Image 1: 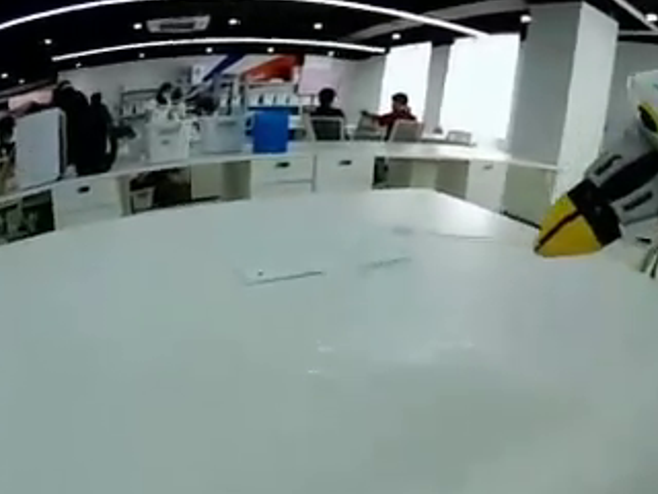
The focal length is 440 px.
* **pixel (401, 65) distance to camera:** 6.37 m
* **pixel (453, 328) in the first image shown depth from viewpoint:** 0.50 m
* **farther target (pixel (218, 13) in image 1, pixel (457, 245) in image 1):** pixel (218, 13) in image 1
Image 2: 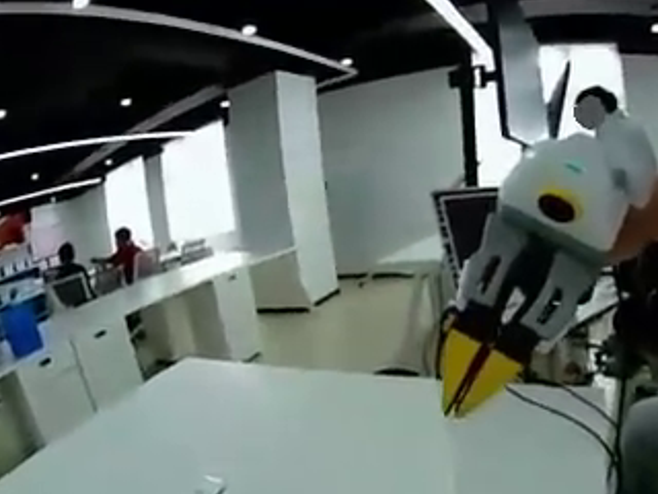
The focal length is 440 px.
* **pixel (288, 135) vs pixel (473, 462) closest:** pixel (473, 462)
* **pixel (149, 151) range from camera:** 6.36 m
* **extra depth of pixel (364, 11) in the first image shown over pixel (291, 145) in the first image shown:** 2.53 m
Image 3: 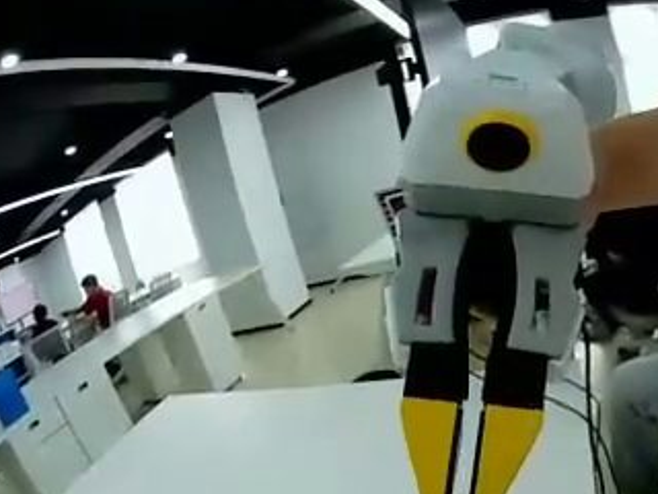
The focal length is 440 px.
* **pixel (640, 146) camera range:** 0.23 m
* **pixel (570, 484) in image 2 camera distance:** 0.46 m
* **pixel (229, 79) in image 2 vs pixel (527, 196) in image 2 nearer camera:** pixel (527, 196) in image 2
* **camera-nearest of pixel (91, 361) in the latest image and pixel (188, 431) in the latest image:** pixel (188, 431) in the latest image
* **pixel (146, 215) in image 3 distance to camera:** 5.73 m
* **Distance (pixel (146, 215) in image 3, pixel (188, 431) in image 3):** 5.30 m
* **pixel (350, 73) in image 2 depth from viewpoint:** 5.06 m
